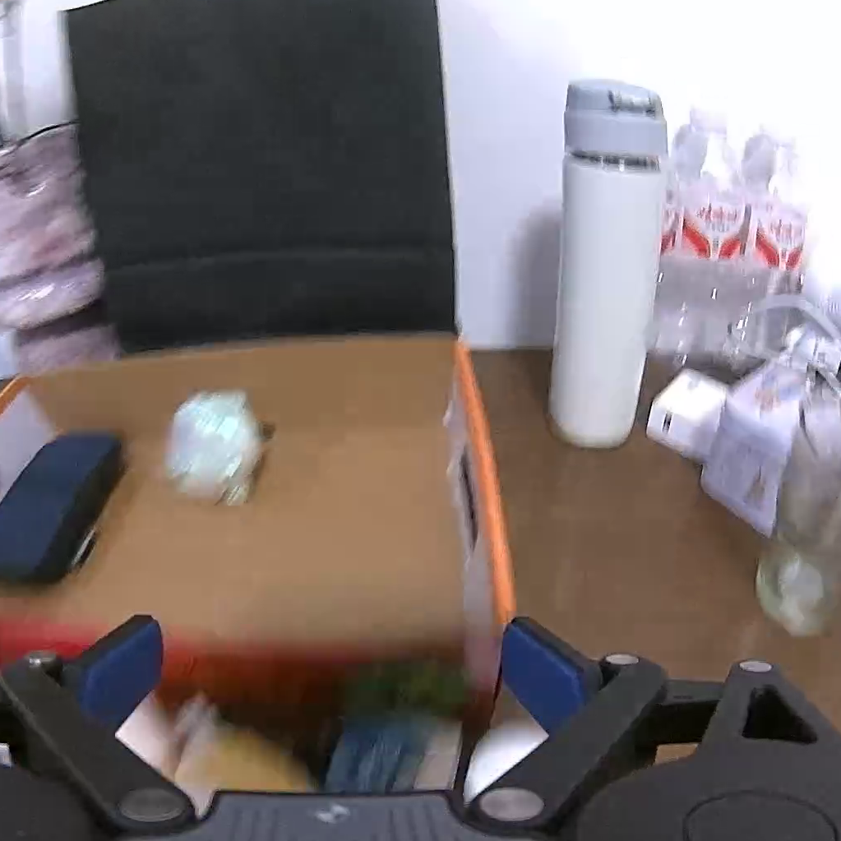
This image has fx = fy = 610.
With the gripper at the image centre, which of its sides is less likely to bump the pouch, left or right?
right
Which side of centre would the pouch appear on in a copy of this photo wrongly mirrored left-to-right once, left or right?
right
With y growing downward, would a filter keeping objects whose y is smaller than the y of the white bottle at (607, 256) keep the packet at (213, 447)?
no
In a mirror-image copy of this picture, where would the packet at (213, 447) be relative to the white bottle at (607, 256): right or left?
right
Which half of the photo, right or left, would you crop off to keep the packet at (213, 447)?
right
